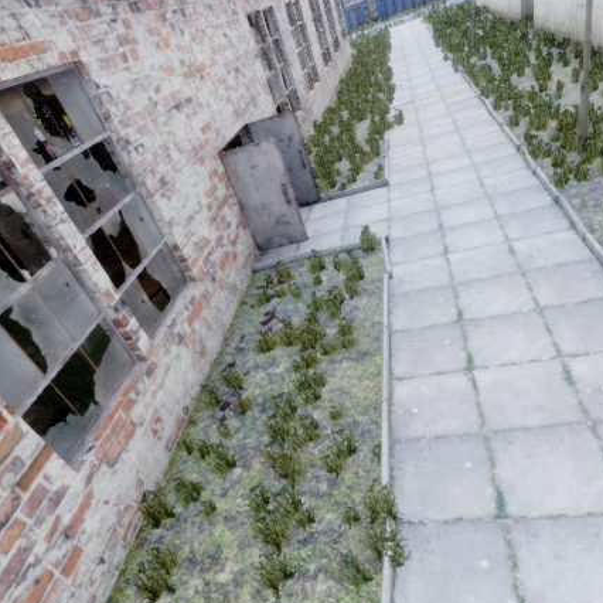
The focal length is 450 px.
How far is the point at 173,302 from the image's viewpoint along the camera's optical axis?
6944 mm

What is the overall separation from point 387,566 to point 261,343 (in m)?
3.94

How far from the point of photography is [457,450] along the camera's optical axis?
14.9ft

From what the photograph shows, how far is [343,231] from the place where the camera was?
397 inches

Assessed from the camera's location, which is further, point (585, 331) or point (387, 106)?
point (387, 106)

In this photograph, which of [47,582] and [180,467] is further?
[180,467]

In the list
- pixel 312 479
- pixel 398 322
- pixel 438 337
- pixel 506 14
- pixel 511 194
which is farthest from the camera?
pixel 506 14

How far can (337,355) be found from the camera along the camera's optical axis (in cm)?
650

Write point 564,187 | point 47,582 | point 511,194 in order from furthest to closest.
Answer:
point 511,194, point 564,187, point 47,582

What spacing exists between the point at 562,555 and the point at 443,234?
20.0 ft

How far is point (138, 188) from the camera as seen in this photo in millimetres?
6646

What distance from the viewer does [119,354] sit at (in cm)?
641

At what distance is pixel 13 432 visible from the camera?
3886 mm

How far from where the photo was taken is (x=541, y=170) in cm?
919

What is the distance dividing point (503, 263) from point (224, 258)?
4.82 meters

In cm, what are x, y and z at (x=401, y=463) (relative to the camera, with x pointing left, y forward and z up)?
(-106, 462, -173)

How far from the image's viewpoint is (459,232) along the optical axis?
8.39m

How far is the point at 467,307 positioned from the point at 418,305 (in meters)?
0.75

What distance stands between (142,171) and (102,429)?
142 inches

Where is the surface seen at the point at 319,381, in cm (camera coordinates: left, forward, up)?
(-24, 601, -109)

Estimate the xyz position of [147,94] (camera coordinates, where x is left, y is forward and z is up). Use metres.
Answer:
(2.28, 7.20, 3.05)

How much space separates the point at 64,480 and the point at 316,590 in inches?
102

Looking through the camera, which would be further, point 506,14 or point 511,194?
point 506,14
